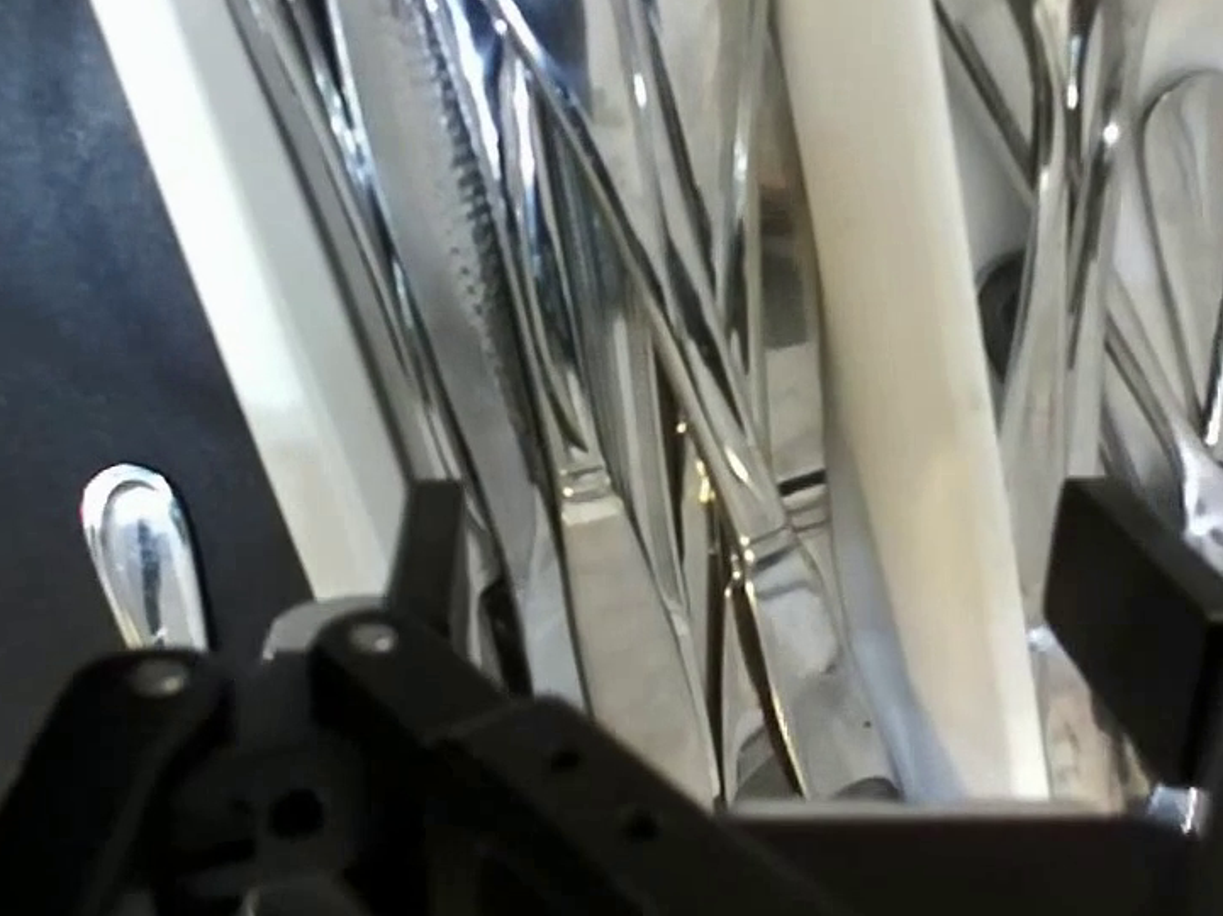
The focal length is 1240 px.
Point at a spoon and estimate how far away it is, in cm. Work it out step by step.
Position in the image: (138, 541)
Opposite edges: (96, 570), (192, 550)
Apparent size = sqrt((192 - 96)^2 + (570 - 550)^2) = 98 px
Actual size: about 1.7 cm
Distance from the camera = focal length * actual size / apparent size = 1240 * 1.7 / 98 = 21.5 cm
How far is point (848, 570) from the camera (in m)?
0.226
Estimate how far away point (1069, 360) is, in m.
0.217
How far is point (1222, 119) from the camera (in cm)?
20.9
